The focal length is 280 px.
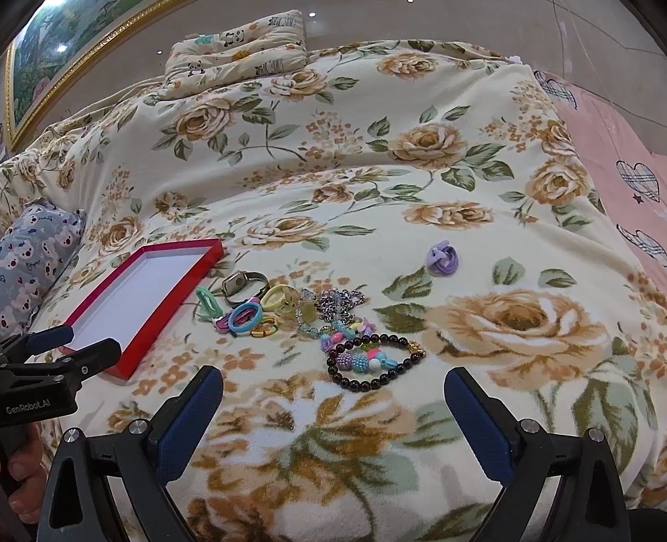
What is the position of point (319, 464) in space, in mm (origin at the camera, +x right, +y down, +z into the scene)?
(-9, 120, 140)

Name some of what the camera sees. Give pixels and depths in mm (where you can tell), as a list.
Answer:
- red box (175,304): 324 mm
- framed painting (71,40)
- bracelet (374,362)

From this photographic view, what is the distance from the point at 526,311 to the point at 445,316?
86 millimetres

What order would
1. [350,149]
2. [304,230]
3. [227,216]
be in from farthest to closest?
[350,149]
[227,216]
[304,230]

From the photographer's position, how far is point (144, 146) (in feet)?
1.905

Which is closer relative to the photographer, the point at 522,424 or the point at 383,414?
the point at 522,424

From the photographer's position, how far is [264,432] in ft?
0.533

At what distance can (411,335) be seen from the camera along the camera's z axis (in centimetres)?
22.6

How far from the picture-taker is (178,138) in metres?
0.592

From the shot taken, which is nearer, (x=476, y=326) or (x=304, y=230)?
(x=476, y=326)

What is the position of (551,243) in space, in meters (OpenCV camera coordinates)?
(0.338, -0.049, 0.328)

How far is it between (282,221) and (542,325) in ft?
1.398

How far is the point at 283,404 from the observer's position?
7.14 inches

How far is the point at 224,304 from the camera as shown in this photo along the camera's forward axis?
321 mm

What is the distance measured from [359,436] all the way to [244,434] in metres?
0.080

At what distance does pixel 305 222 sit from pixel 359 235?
0.113m

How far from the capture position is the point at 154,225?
0.621 m

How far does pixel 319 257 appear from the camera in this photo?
0.367 metres
